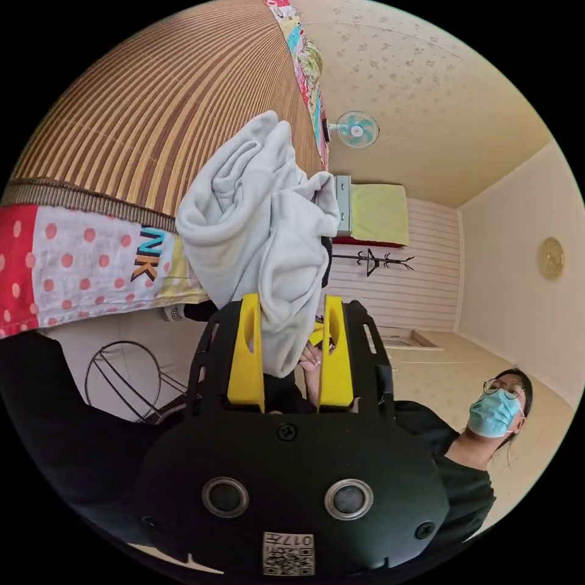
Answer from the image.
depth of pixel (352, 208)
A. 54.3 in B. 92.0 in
B
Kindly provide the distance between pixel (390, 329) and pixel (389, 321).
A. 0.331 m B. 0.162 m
B
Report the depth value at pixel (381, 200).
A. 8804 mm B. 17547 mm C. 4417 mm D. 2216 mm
D
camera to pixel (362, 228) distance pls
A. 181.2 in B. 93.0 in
B
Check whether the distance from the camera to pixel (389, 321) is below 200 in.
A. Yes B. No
A
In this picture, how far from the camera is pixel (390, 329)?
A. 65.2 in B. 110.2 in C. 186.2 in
B
